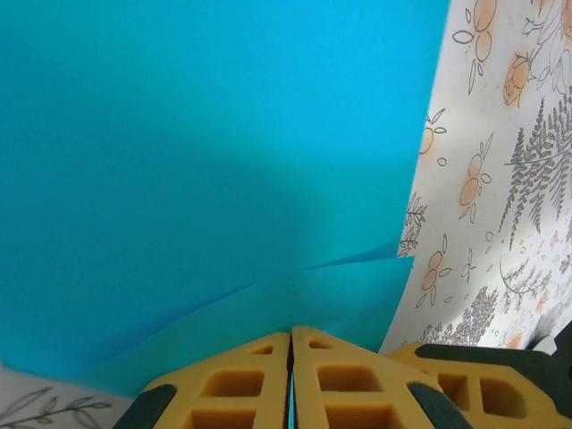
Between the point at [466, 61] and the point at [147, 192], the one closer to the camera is the point at [147, 192].
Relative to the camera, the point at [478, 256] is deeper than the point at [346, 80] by 83 mm.
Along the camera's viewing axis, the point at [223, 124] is 63 mm out.
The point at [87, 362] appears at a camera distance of 61 mm.
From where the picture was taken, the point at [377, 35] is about 79 mm away.
